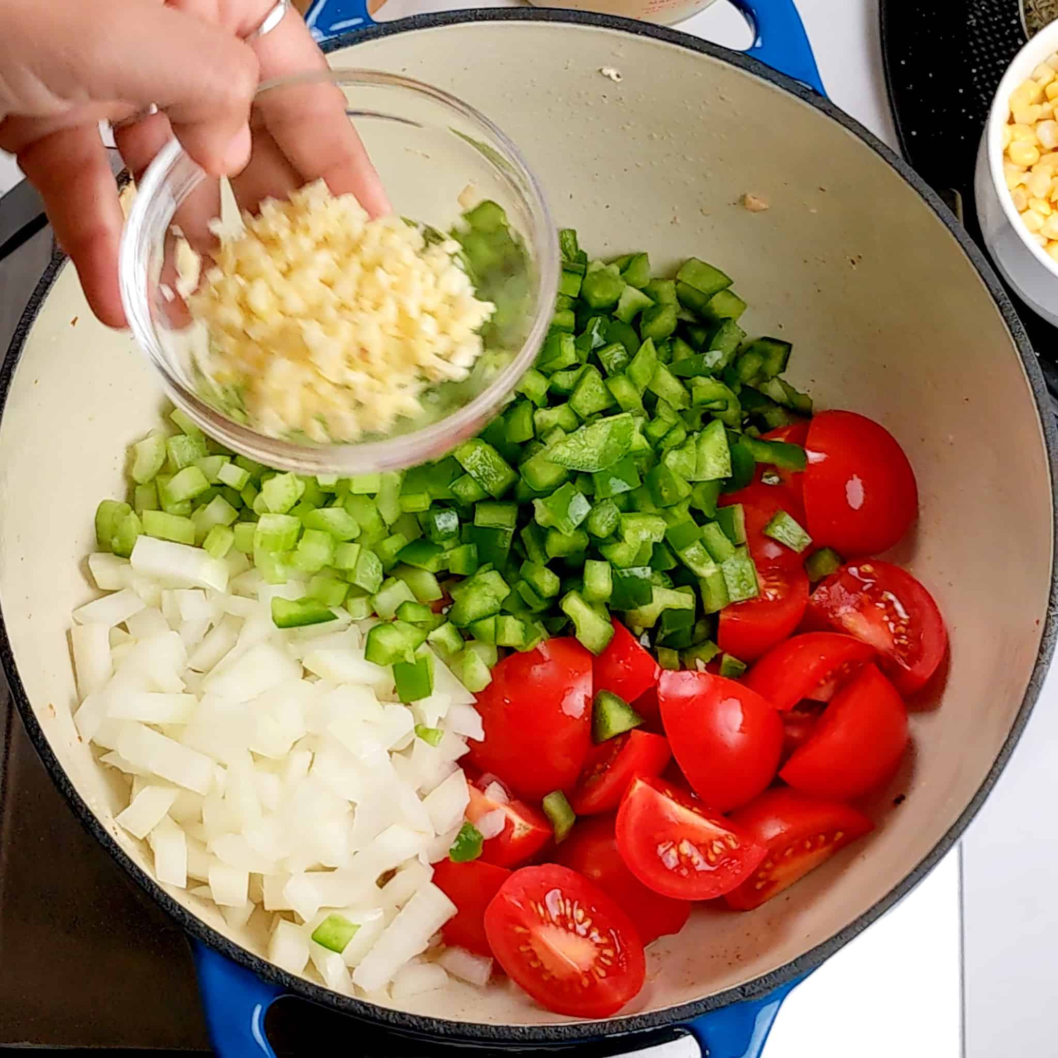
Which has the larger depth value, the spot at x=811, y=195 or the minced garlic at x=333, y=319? The spot at x=811, y=195
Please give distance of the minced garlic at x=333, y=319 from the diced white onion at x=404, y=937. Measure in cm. 15.9 cm
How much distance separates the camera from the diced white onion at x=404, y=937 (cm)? 42.7 cm
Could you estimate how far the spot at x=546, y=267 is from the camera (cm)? 41.0 cm
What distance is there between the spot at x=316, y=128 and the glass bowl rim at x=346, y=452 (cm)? 8.3 cm
